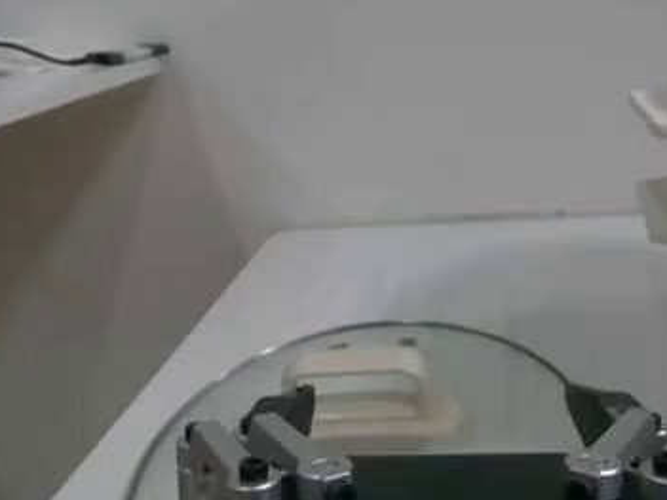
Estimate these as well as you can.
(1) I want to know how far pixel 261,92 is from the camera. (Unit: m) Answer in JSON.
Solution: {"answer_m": 0.692}
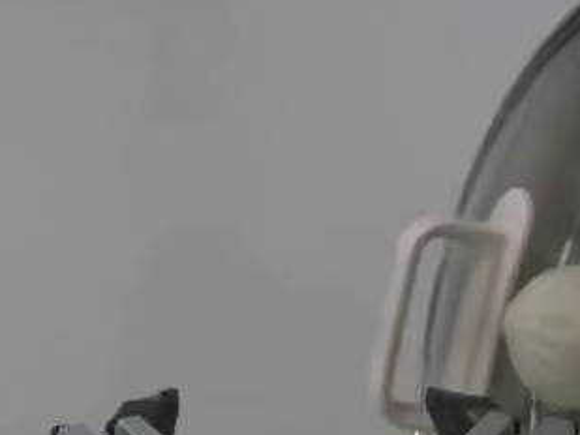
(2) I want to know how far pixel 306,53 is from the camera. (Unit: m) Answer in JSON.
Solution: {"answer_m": 0.552}
